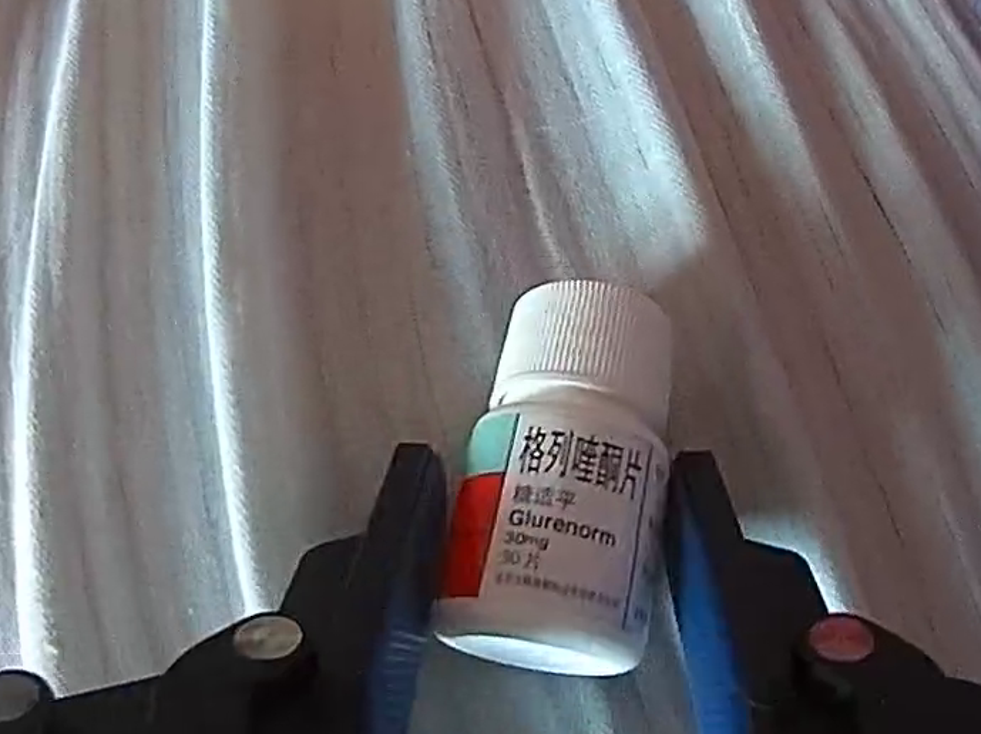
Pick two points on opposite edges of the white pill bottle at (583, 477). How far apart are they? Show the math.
Physical span: about 2.7 cm
Endpoints: (464, 460), (667, 490)
Span in the image = sqrt((667 - 464)^2 + (490 - 460)^2) = 205 px
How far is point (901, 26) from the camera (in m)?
0.183
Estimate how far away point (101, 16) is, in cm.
17.1
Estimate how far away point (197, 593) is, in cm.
11.6
